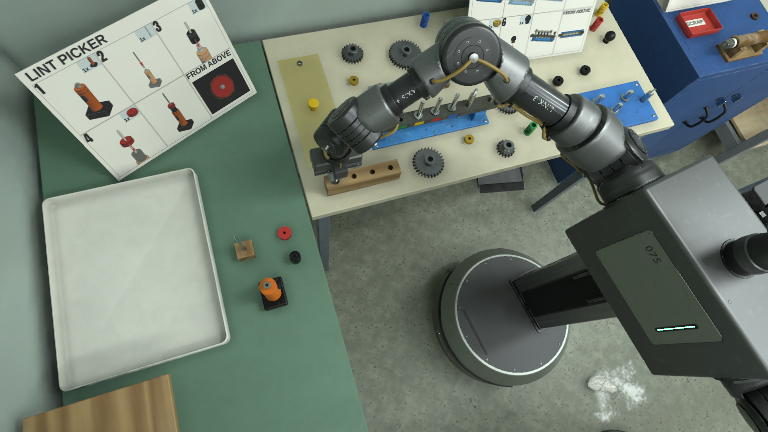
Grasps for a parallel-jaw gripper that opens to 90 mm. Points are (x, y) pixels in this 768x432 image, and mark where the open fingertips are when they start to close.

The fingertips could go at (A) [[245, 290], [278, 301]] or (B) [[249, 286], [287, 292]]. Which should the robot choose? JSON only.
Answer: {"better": "B", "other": "slips"}

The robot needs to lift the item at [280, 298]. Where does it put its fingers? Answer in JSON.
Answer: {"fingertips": [[251, 295], [287, 284]]}

